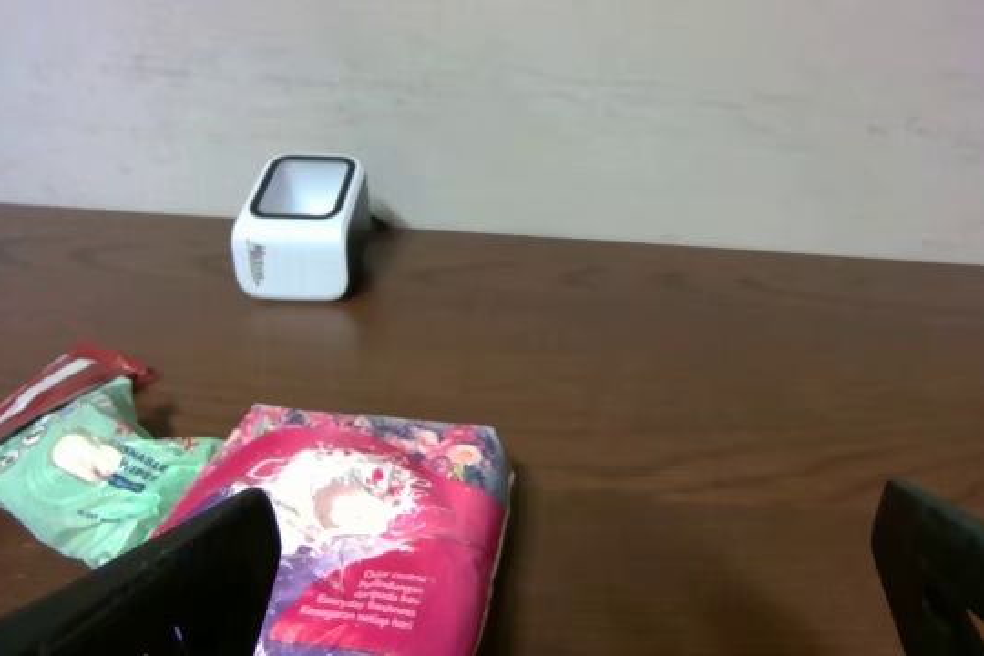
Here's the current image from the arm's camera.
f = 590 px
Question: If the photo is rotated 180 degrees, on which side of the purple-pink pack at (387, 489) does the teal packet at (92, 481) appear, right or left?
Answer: right

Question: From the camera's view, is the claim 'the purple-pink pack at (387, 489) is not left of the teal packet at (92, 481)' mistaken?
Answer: no

